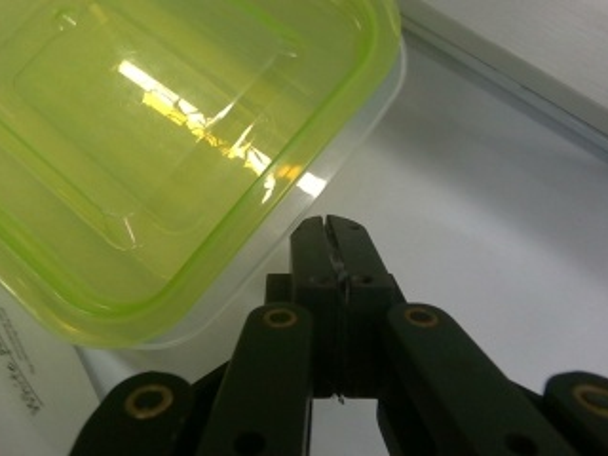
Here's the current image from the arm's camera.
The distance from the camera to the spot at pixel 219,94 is 15.0 cm.
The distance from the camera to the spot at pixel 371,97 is 14.7 cm.
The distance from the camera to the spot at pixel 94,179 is 14.4 cm.
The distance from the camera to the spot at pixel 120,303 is 12.3 cm.
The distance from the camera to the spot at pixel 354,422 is 12.6 cm.
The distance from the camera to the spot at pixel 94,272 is 12.6 cm.
